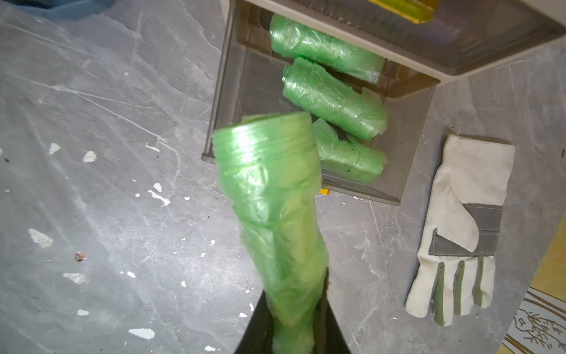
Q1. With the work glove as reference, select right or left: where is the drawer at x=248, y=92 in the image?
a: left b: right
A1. a

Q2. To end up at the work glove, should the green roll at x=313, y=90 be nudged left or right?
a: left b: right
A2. b

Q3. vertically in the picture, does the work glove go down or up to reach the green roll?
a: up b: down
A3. a

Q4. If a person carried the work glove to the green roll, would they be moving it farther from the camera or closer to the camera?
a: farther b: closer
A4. b

